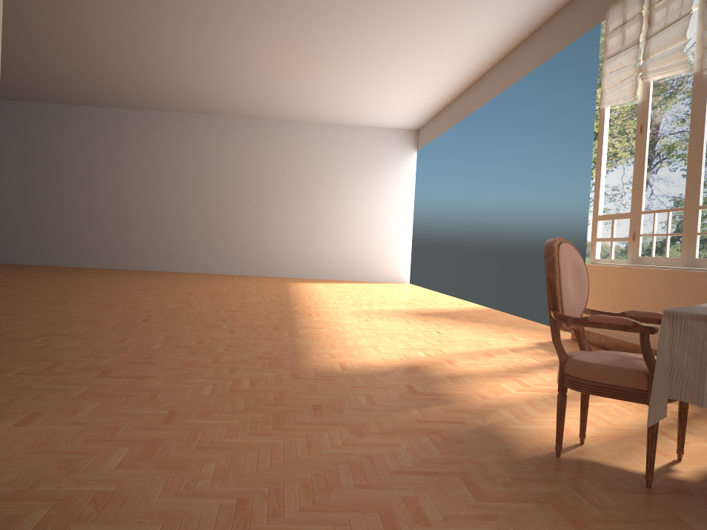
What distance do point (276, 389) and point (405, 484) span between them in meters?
1.55

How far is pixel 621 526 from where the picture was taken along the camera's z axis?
6.82 ft

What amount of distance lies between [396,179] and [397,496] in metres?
15.2

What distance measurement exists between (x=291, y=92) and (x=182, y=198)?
458 cm

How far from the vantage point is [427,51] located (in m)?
10.4

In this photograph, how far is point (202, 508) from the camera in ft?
6.65

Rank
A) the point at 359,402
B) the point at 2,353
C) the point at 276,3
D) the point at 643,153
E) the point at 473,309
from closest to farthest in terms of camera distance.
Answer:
the point at 359,402, the point at 2,353, the point at 643,153, the point at 276,3, the point at 473,309

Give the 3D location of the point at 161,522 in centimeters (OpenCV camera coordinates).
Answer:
(-56, 75, 191)

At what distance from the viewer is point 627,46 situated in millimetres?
6373

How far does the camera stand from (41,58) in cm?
1204

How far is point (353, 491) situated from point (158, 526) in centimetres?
67

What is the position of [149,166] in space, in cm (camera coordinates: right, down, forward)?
(-511, -247, 1642)

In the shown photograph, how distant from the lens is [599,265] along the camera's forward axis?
6459 mm

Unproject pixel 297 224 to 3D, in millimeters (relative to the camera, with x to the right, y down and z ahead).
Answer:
(-1438, -1045, 16860)

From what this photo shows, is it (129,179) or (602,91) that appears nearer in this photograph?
(602,91)

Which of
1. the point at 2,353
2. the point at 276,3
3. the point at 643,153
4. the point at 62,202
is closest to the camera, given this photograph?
the point at 2,353

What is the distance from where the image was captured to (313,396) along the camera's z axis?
3.65 m

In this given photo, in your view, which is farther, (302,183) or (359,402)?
(302,183)

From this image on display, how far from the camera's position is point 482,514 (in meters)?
2.11

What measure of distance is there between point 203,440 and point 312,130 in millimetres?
14713

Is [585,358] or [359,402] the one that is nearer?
[585,358]

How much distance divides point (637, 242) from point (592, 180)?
7.21 meters

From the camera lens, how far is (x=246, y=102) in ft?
48.8
